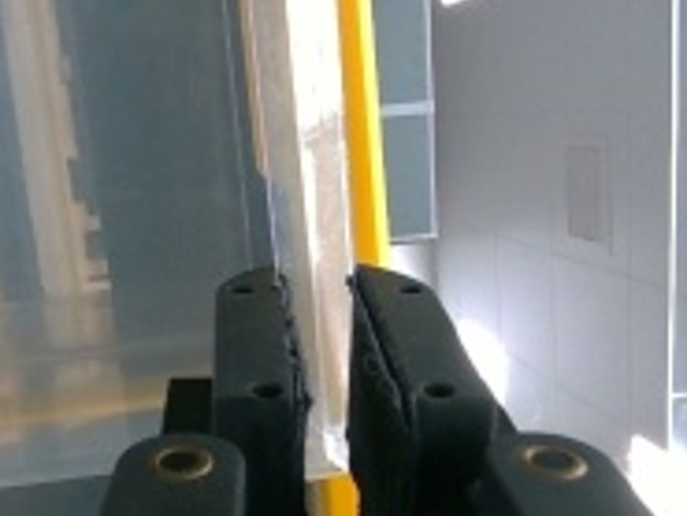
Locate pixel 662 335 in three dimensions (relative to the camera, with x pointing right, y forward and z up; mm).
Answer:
(873, 2338, -218)

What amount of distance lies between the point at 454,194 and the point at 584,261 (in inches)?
28.31

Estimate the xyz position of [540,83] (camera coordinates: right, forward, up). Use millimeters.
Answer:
(595, 2591, 537)

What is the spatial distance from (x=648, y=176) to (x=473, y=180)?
2.694 ft

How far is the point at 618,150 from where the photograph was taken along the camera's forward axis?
7.741 ft

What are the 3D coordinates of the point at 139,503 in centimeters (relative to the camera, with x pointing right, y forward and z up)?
(-1.7, 6.3, -2.0)

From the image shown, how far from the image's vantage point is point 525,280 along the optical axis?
285.3 cm

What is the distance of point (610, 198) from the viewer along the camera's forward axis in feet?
7.914

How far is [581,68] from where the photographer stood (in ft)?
7.975

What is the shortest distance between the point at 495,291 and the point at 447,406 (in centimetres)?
298.2

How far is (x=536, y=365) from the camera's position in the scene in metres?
2.880

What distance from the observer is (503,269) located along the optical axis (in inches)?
116.54

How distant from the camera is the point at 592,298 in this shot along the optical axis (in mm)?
2563

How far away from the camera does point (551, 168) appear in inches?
103.53

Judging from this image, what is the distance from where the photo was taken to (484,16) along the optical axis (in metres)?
2.774
